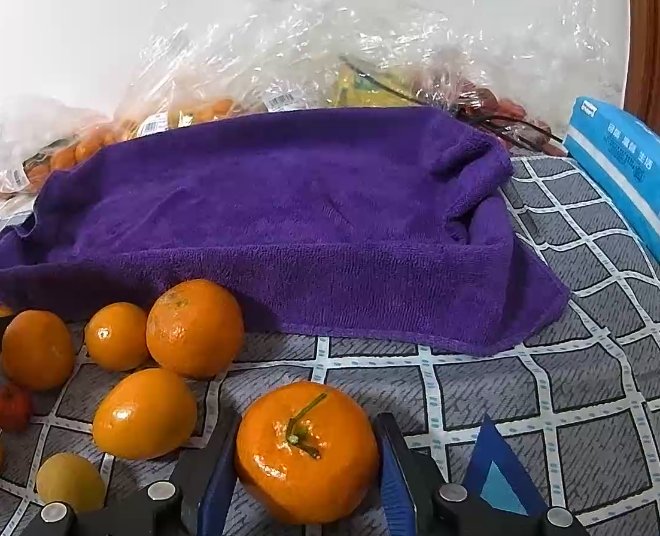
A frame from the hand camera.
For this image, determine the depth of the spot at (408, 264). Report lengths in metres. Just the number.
0.139

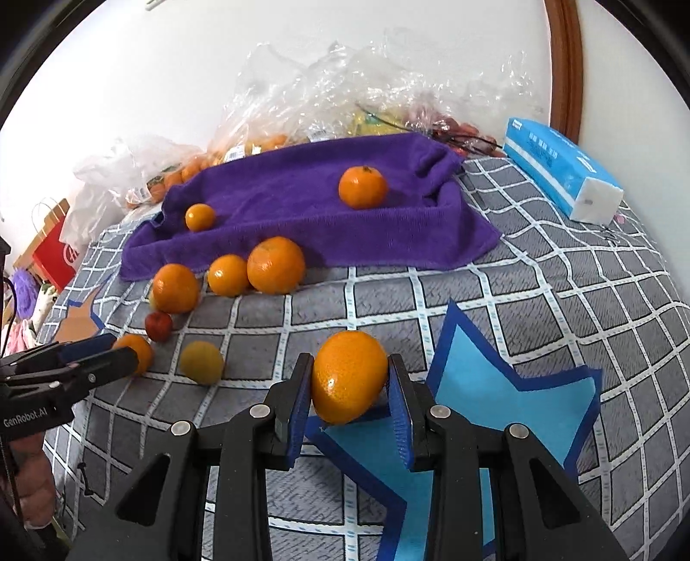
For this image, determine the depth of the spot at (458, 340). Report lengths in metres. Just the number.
0.138

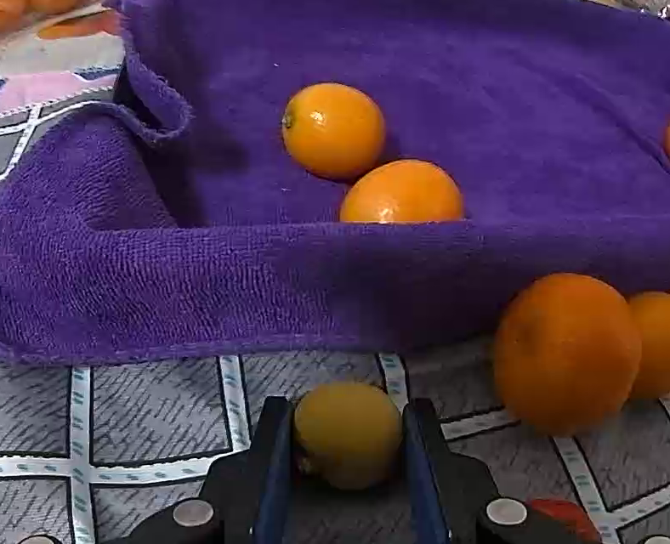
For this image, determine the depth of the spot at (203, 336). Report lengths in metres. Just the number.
0.128

